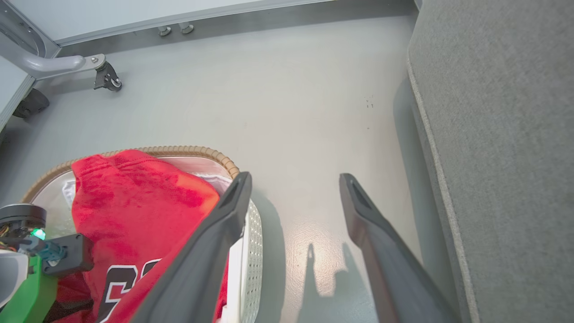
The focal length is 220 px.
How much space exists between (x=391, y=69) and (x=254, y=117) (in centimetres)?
29.3

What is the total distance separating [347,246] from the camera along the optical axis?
0.317 metres

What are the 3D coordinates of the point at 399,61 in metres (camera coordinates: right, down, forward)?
(0.234, -0.205, 0.448)

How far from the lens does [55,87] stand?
0.620 metres

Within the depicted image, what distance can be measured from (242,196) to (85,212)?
0.278 m

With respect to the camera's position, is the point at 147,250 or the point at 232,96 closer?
the point at 147,250

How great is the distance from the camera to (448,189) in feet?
0.688

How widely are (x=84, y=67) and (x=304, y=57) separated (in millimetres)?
520

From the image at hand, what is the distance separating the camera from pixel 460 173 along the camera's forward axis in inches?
7.48

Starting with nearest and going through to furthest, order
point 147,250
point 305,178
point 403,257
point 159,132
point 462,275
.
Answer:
1. point 403,257
2. point 462,275
3. point 147,250
4. point 305,178
5. point 159,132

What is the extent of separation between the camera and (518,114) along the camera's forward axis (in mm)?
130

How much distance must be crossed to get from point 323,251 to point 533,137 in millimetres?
261

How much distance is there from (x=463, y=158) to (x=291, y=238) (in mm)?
239

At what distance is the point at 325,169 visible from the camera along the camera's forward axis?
0.373 meters

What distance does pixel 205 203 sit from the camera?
257 millimetres

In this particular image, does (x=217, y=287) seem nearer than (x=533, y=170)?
Yes

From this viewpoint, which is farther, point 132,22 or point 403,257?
point 132,22

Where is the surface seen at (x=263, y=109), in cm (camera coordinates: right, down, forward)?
(-4.6, -10.5, 45.1)

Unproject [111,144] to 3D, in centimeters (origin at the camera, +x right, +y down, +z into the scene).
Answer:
(-38.7, -3.6, 48.1)

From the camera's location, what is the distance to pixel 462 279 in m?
0.194

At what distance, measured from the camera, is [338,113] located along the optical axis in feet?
1.371

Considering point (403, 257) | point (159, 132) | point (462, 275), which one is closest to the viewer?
point (403, 257)

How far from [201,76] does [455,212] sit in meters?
0.548
